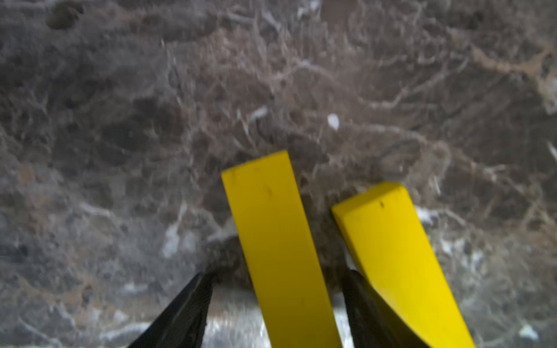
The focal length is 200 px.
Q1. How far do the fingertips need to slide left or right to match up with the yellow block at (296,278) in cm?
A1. Right 0.9 centimeters

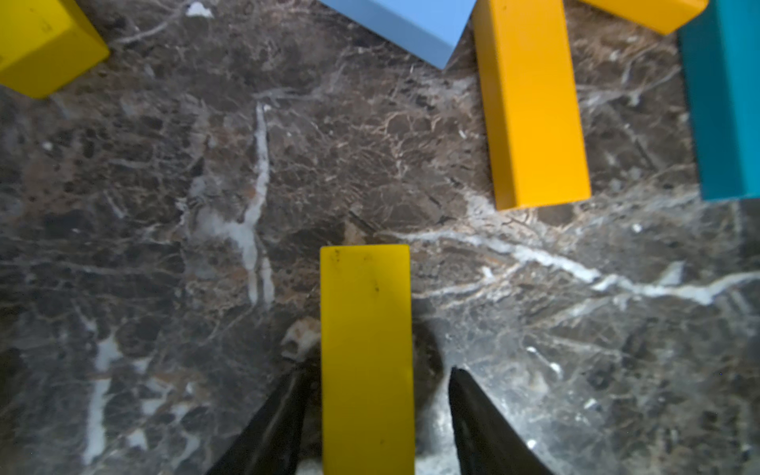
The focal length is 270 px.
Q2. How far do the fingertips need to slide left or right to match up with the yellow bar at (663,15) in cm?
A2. Right 12.1 centimeters

